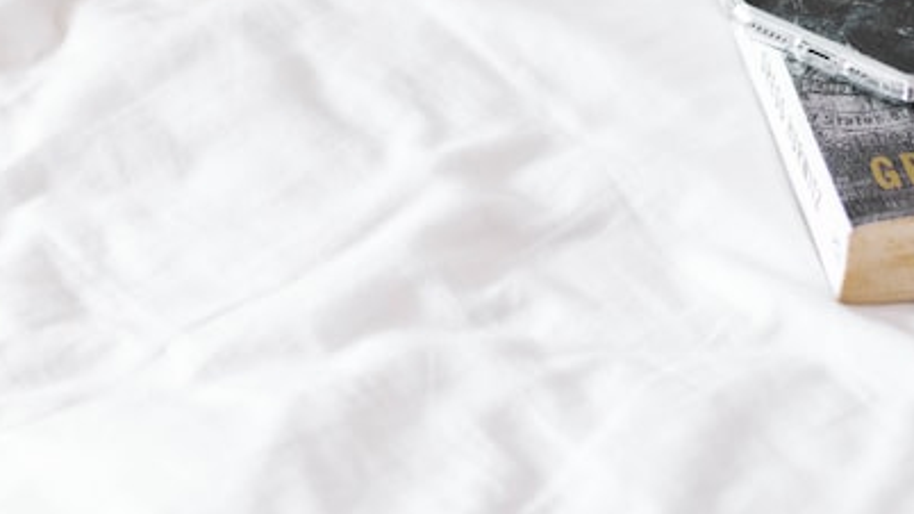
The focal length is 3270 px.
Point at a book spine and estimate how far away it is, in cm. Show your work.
Position in the image: (801, 158)
Endpoints: (742, 32), (844, 280)
Span in pixels = sqrt((844 - 742)^2 + (280 - 32)^2) = 268 px
True span: about 7.8 cm
Distance from the camera = focal length * true span / span in pixels = 3270 * 7.8 / 268 = 95.2 cm
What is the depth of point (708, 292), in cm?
94.0
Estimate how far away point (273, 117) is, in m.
1.00
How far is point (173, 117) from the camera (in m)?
1.00
